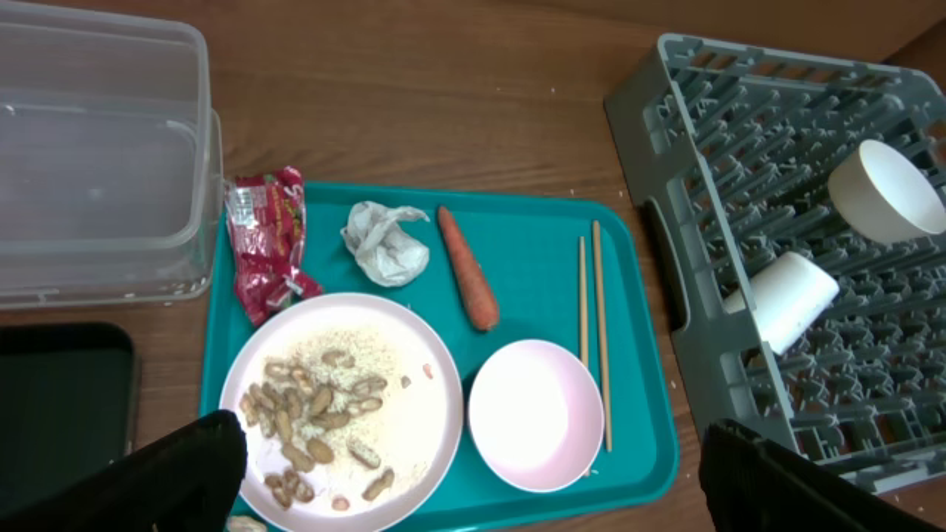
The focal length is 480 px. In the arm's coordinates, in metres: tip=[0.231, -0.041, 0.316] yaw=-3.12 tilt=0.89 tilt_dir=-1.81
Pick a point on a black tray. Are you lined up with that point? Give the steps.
Black tray: at (61, 399)
Where the gripper would land if lowered vertically: (348, 458)
Gap right in the picture ≈ -0.204 m
Gap up in the picture ≈ 0.035 m
Picture right, in the arm's axes = (cos(yaw), sin(yaw)) = (cos(-3.12), sin(-3.12)) = (-1.000, -0.022)
Picture up, in the arm's axes = (-sin(yaw), cos(yaw)) = (0.022, -1.000)
Move = gap right · picture right + gap up · picture up = -0.204 · (-1.000, -0.022) + 0.035 · (0.022, -1.000) = (0.205, -0.031) m
New position = tip + move = (0.231, -0.041) + (0.205, -0.031) = (0.436, -0.072) m
Distance to move = √(0.205² + (-0.031)²) = 0.207 m
Lined up (within 0.02 m)? 0.207 ≥ 0.02, so no
